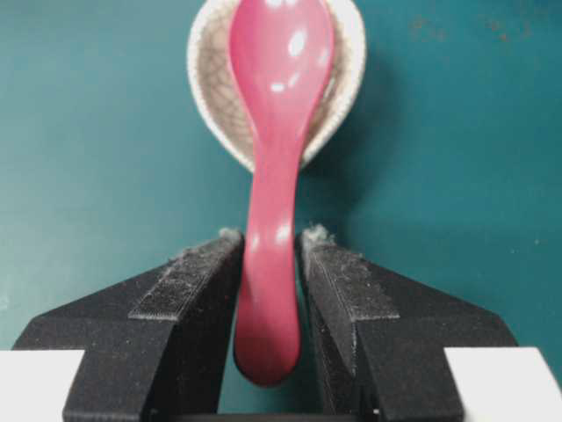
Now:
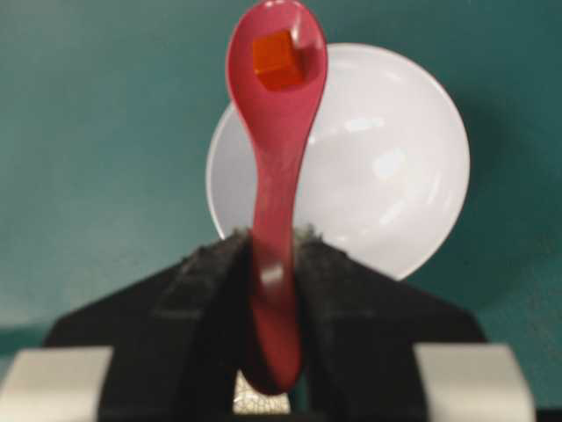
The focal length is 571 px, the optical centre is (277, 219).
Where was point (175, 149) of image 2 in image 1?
out of view
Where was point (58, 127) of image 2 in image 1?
out of view
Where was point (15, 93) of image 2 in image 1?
out of view
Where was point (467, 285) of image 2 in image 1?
out of view
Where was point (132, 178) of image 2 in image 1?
out of view
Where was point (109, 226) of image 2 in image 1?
out of view
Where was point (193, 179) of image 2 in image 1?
out of view
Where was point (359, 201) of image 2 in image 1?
out of view
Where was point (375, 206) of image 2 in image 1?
out of view
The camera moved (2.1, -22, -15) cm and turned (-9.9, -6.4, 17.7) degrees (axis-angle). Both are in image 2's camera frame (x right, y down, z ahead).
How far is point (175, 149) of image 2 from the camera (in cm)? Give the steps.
Match in image 1: out of view, so can't triangulate
Depth ~ 43.8 cm
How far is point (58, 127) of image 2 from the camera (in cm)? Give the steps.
Match in image 1: out of view, so can't triangulate
Depth ~ 47.6 cm
